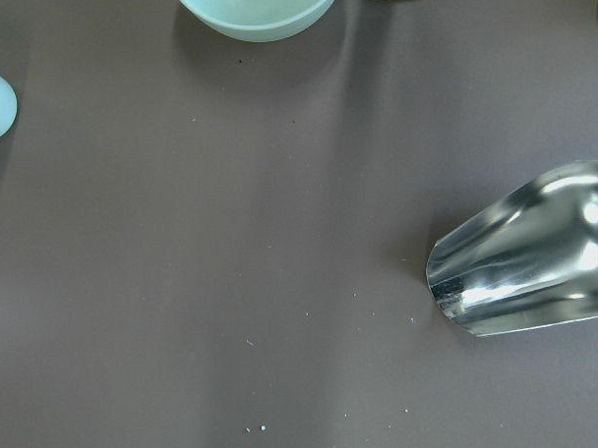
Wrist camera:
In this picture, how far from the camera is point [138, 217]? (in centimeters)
35.2
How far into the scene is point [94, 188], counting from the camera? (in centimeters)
35.8
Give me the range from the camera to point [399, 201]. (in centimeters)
33.5
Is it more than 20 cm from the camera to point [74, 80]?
yes
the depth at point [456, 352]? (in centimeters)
32.1
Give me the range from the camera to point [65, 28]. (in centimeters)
37.4
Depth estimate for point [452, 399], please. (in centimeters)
31.8
